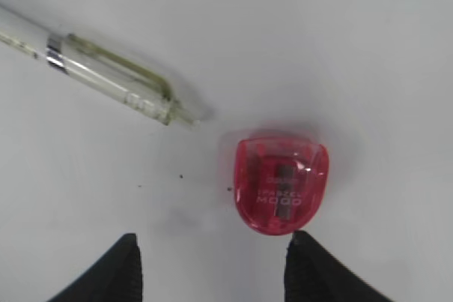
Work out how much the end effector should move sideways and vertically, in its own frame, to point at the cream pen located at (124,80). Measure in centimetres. You'd move 3.3 centimetres left and 4.4 centimetres up.
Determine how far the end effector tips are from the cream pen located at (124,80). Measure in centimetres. Approximately 7.1 centimetres.
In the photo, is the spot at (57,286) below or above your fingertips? The spot at (57,286) appears below the fingertips in the photo.
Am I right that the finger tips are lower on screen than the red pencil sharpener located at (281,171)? Yes.
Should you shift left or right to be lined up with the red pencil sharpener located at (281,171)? Right, that's it.
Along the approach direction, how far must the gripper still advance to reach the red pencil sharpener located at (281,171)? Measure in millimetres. The red pencil sharpener located at (281,171): 31 millimetres.
